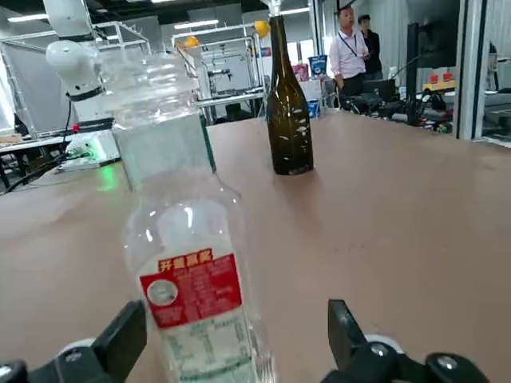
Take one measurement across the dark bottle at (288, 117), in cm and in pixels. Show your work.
Real size ≈ 29.2 cm
Endpoints: (278, 16), (294, 174)
Size in the image = √((294 − 278)² + (174 − 16)²) = 159 px
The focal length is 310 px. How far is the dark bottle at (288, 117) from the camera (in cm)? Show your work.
Distance from the camera = focal length × real size / size in the image = 310 × 29.2 / 159 = 56.9 cm
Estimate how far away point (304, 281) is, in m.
0.297
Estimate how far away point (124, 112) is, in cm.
12.4
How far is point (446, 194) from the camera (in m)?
0.432
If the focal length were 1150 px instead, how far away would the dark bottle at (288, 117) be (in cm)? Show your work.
Distance from the camera = focal length × real size / size in the image = 1150 × 29.2 / 159 = 211.2 cm
